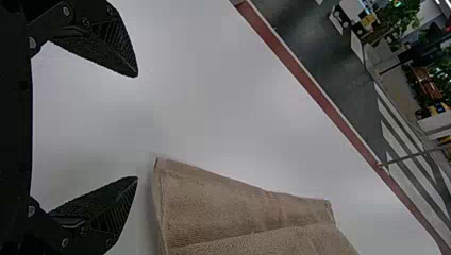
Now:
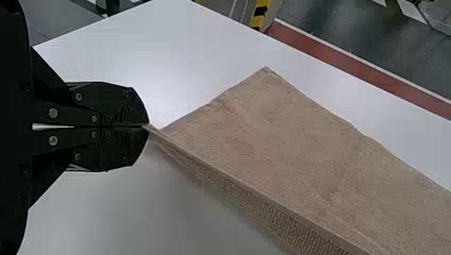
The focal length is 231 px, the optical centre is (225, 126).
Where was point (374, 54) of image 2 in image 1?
[317, 70]
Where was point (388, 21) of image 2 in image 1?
[339, 48]
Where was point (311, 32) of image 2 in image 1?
[274, 27]
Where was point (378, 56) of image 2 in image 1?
[319, 73]
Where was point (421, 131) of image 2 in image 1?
[309, 120]
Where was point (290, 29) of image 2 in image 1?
[258, 16]
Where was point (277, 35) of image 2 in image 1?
[243, 16]
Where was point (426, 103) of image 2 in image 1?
[337, 125]
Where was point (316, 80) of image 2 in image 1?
[244, 45]
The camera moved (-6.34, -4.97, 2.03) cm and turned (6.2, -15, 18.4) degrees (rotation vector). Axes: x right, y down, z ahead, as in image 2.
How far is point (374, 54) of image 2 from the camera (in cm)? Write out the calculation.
In image 1: (317, 70)
Lens distortion: small
With the camera's turn undone = (317, 70) rotated by (-6.2, 15, -18.4) degrees = (369, 50)
Disparity in x = 369 - 374 = -5 px, too small to triangulate
Depth ~ 297.4 cm
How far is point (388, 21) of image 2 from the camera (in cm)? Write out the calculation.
In image 1: (339, 48)
Lens distortion: small
With the camera's turn undone = (339, 48) rotated by (-6.2, 15, -18.4) degrees = (386, 18)
Disparity in y = 18 - 21 = -3 px, too small to triangulate
Depth ~ 434.9 cm
